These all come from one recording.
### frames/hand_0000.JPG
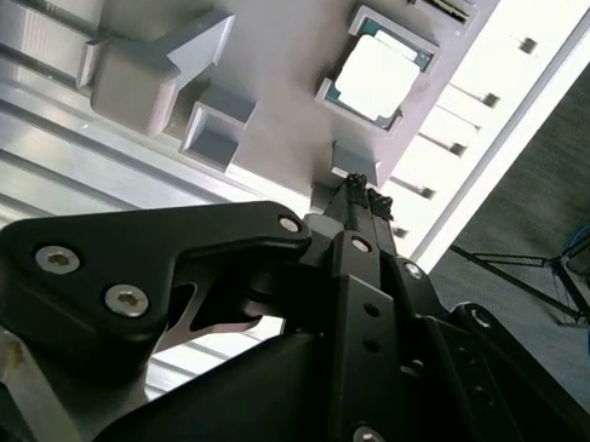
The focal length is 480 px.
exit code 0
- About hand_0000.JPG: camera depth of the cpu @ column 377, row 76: 30.3 cm
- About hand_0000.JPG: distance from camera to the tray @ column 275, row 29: 31.0 cm
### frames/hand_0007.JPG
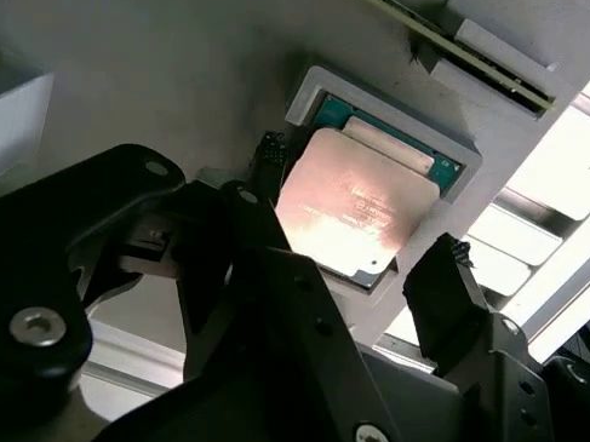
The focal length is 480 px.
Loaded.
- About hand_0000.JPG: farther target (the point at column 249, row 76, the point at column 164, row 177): the point at column 164, row 177
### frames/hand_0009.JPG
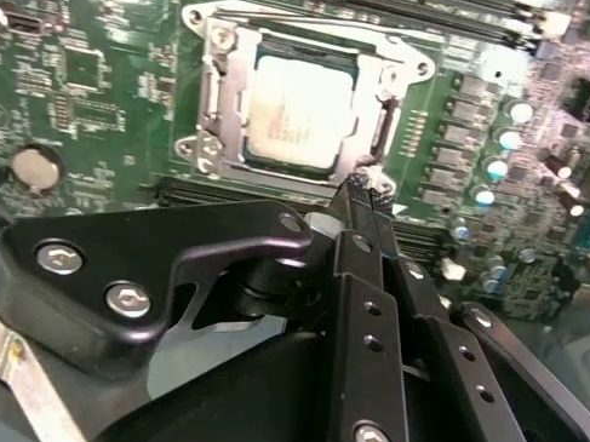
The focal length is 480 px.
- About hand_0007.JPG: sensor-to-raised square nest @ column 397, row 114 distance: 13.6 cm
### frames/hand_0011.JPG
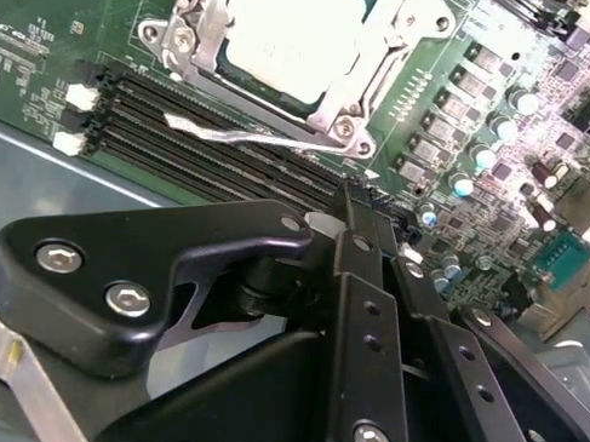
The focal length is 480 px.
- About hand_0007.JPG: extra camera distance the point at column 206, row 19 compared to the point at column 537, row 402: 5.3 cm
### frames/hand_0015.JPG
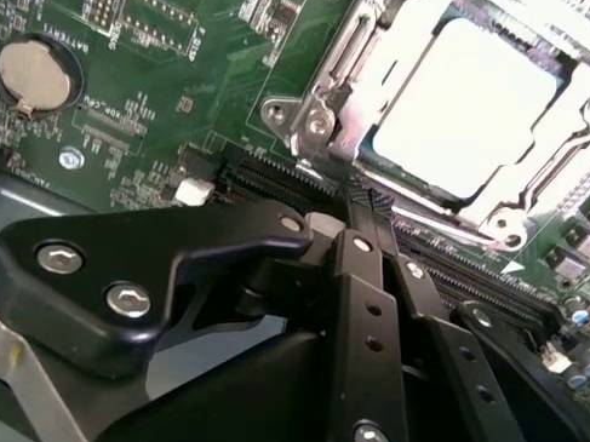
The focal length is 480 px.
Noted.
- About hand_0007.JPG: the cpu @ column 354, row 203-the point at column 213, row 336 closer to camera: the point at column 213, row 336
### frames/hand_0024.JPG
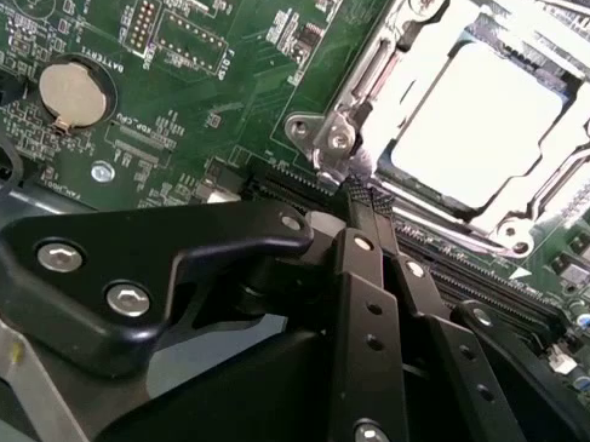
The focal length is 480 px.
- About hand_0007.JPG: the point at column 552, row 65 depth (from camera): 13.4 cm
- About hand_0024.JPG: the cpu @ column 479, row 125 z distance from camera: 14.6 cm
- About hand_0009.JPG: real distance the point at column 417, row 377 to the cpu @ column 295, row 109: 14.0 cm
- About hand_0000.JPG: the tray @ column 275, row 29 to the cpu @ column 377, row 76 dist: 7.1 cm
